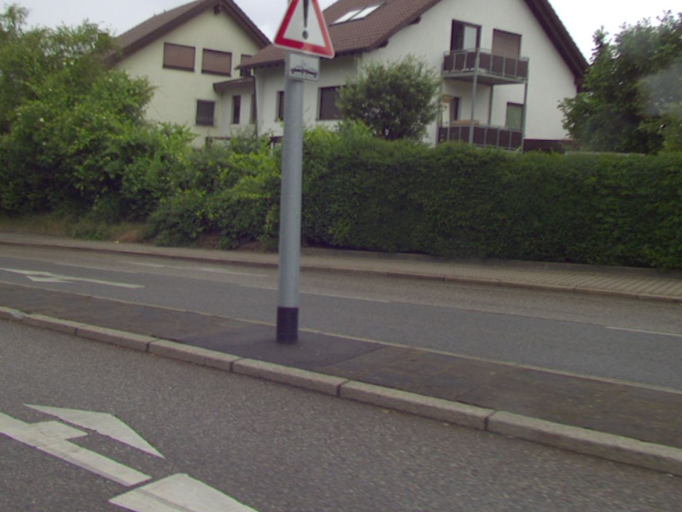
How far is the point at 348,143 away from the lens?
17487mm

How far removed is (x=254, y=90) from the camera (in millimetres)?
32950

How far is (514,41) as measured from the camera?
31423 mm

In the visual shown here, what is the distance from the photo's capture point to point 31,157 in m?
24.8

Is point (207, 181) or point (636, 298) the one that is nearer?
point (636, 298)

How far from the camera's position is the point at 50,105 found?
82.5 feet

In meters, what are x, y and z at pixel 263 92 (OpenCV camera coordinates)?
(-3.75, -7.64, 33.13)

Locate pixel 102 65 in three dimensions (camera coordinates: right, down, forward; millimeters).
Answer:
(-10008, -7692, 28096)

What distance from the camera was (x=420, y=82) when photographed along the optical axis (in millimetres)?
20410

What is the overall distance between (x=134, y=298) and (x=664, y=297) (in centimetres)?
803

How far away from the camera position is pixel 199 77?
39014mm

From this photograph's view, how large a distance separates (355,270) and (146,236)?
954 cm

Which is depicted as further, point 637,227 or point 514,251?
point 514,251

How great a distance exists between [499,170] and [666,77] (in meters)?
9.07

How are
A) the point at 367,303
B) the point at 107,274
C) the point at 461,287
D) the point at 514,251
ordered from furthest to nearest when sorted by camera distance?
the point at 514,251, the point at 107,274, the point at 461,287, the point at 367,303

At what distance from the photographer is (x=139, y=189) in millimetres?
21820

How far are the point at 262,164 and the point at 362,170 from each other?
198 inches

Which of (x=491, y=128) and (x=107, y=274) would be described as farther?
(x=491, y=128)

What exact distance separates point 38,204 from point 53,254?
7.75 m

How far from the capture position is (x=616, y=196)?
13544mm

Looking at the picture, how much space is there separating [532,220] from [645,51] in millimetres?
11049

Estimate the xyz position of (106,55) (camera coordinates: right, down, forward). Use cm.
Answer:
(-998, -826, 2853)

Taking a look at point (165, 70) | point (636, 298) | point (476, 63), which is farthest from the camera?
point (165, 70)
